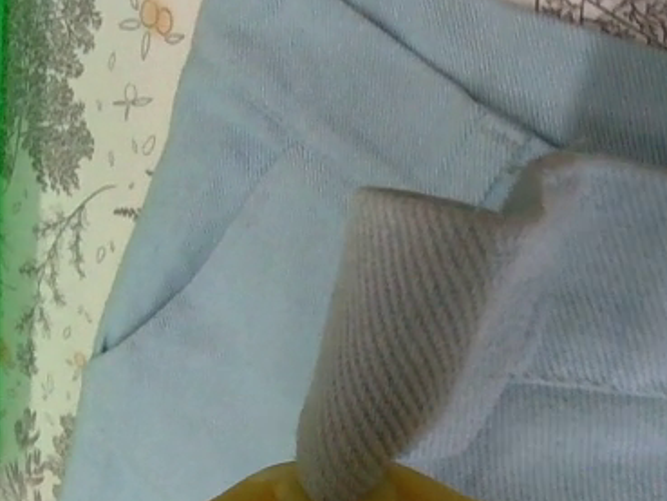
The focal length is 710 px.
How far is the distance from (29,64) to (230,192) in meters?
0.119

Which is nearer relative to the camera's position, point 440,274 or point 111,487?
point 440,274

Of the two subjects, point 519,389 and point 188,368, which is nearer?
point 519,389

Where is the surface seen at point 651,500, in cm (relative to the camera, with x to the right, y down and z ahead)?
(7.9, 6.2, 17.7)

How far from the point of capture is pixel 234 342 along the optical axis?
268mm

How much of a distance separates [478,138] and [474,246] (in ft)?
0.418

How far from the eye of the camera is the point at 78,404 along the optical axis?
0.332 m

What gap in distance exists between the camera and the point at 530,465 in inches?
7.21

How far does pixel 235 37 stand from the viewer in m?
0.234

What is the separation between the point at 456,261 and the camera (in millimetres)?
75

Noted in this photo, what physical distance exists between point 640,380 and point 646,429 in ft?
0.042

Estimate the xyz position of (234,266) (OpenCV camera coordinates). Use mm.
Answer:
(-37, 6, 260)

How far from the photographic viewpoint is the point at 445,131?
0.202 metres

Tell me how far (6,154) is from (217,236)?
5.13 inches

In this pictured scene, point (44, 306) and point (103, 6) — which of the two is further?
point (44, 306)

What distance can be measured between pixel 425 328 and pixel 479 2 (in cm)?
13.7

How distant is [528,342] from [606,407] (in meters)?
0.025

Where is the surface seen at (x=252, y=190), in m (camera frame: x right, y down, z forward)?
(-0.028, -0.021, 0.246)

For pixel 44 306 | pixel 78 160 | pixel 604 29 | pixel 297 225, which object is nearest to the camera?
pixel 604 29

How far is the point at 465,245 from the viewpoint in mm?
75

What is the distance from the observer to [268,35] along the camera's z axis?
227 millimetres

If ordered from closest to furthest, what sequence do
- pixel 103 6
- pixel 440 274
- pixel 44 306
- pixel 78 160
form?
pixel 440 274
pixel 103 6
pixel 78 160
pixel 44 306

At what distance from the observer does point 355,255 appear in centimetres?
7.9
